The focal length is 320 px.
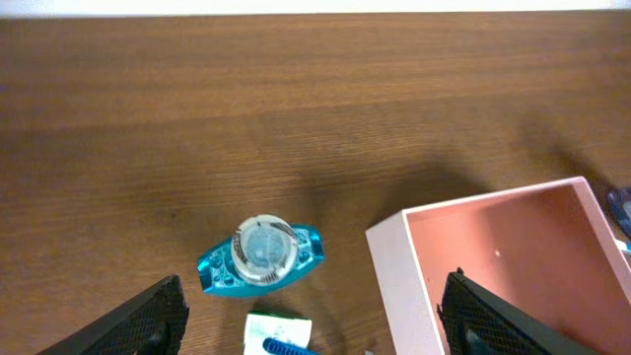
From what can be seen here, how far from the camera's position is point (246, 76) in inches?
15.25

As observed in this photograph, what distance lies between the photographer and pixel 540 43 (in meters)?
0.49

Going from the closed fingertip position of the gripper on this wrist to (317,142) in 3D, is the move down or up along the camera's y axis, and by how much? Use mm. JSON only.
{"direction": "up", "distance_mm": 75}

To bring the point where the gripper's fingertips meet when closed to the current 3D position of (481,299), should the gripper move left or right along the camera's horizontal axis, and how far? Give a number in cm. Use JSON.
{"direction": "right", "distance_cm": 4.0}

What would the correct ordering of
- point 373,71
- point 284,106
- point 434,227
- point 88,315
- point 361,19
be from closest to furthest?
point 88,315
point 434,227
point 284,106
point 373,71
point 361,19

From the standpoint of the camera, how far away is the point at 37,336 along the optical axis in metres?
0.27

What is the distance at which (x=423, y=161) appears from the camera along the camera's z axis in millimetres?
386

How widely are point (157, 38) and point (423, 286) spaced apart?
1.306 feet

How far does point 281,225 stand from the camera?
0.511ft

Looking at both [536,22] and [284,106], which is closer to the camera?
[284,106]

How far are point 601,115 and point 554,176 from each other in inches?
5.87

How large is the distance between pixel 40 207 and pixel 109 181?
2.45 inches

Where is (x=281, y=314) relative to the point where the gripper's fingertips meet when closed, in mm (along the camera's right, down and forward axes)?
(-32, 95, 207)

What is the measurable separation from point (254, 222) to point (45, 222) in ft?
0.87

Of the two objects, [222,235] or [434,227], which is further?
[434,227]

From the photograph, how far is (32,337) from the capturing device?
0.27 m

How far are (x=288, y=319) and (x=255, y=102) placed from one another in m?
0.24

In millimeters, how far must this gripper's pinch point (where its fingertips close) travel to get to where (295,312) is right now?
231

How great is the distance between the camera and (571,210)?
1.015 feet

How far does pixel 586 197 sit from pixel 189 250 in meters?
0.38

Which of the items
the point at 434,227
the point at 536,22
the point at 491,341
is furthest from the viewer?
the point at 536,22

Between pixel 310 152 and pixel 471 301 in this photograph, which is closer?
pixel 471 301

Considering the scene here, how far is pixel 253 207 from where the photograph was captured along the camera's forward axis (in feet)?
1.09

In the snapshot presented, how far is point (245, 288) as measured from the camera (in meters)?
0.18

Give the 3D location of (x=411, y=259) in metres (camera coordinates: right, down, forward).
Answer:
(0.075, 0.064, 0.251)

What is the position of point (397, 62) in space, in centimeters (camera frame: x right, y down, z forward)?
(11.1, -15.7, 43.4)

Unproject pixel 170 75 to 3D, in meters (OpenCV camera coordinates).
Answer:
(-0.170, -0.120, 0.371)
